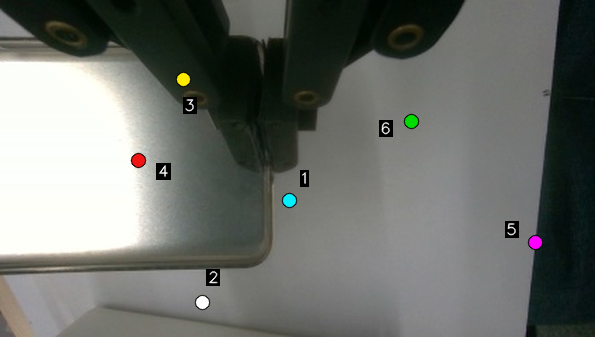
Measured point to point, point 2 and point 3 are 0.25 m apart.
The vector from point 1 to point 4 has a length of 0.11 m.
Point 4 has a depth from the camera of 0.11 m.
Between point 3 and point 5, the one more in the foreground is point 3.
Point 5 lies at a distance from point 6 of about 0.10 m.
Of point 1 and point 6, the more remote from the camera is point 1.
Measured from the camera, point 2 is 0.26 m away.
